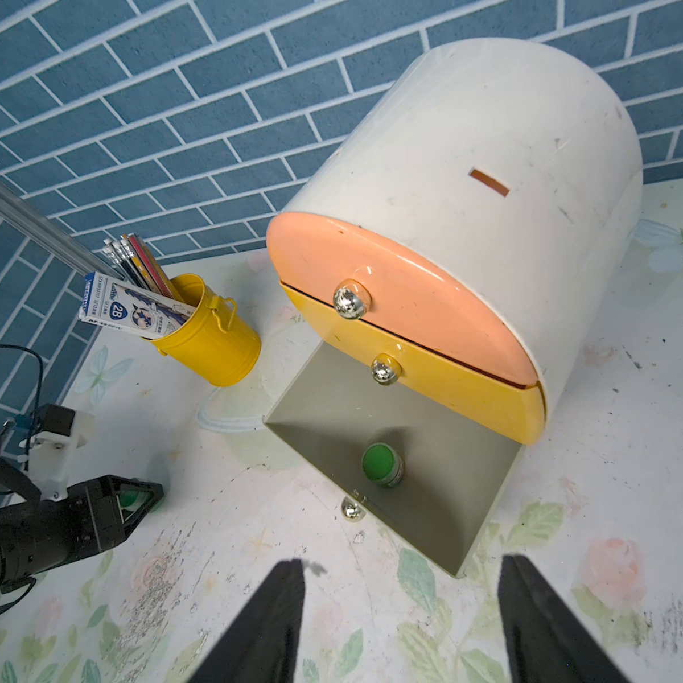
[request] Tell me which way, left or right, the TCP should go for the yellow pencil cup at (211,344).
[reply] left
[request] After going 200 millimetres forward, am I still short of the yellow pencil cup at (211,344)?
[reply] yep
[request] Is the drawer chest at (460,148) leftward or rightward of the gripper?
[reply] right
[request] What advance is still needed to bring the fingertips level with the drawer chest at (460,148)? (Unit: millimeters) Leave out the unit.
[reply] 175
